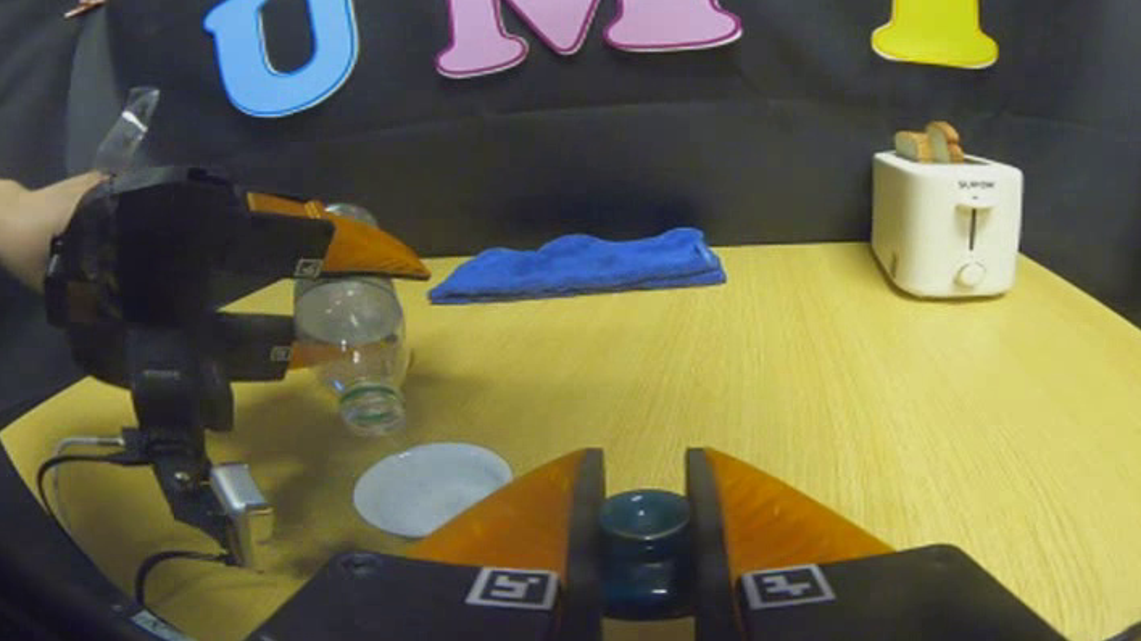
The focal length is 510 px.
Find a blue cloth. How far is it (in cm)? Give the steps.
Position in the image: (584, 263)
Endpoints: (451, 274), (714, 255)
Size in pixels = √((714 − 451)² + (274 − 255)²) = 264 px
Physical size ≈ 33.7 cm
Distance = focal length × physical size ÷ size in pixels = 510 × 33.7 ÷ 264 = 65.1 cm
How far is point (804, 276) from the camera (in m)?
0.565
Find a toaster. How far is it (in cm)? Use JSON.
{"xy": [950, 203], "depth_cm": 40.7}
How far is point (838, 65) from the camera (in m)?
0.534
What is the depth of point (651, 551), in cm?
9.7
